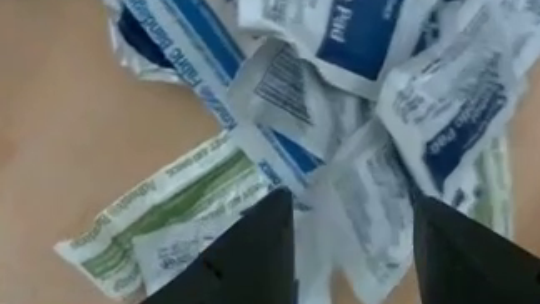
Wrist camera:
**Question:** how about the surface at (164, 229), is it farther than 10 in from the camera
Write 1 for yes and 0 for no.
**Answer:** 0

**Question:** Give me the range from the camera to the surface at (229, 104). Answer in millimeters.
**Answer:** roughly 130 mm

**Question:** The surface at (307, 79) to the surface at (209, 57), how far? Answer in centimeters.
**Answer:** roughly 2.4 cm

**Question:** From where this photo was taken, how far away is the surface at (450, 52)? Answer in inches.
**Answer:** roughly 5.2 in

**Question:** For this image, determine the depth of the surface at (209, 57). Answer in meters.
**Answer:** roughly 0.125 m

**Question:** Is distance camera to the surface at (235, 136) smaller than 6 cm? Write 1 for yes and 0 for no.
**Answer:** 0

